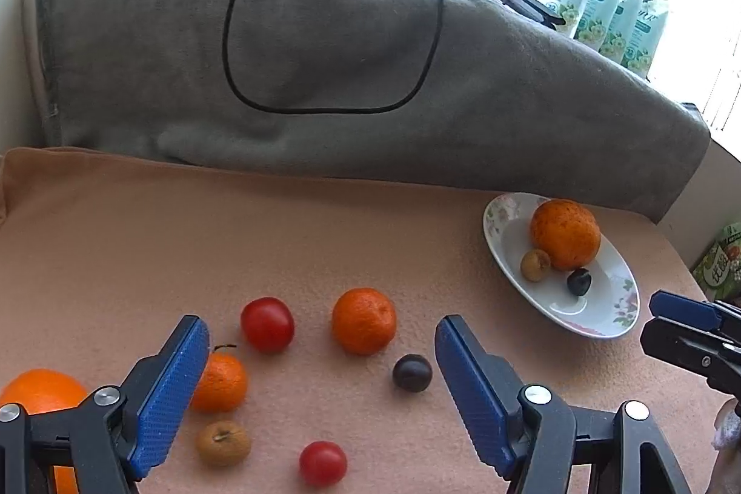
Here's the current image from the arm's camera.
Q: To tow the big orange near <42, 391> farther from the dark plum, which way should the robot drag it, right or left? Format: JSON
A: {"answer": "left"}
Q: Which half of the photo should I crop off to keep the brown longan, left or right? Format: JSON
A: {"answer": "right"}
Q: Of the red tomato near <268, 323> and the big orange near <42, 391>, is the big orange near <42, 391> the one that isn't nearer the camera? Format: JSON
A: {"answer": "no"}
Q: Splitting the image with a vertical line between the small stemmed mandarin near <223, 383> and the big orange near <42, 391>, is the small stemmed mandarin near <223, 383> in the left or right part? Format: JSON
A: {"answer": "right"}
Q: Putting the dark plum and the brown longan in a lunchbox without changing their sideways order in the image, on which side does the dark plum end up: left or right? Format: JSON
A: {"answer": "right"}
Q: Does the big orange near <42, 391> fail to be nearer the camera than the dark plum? Format: JSON
A: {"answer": "no"}
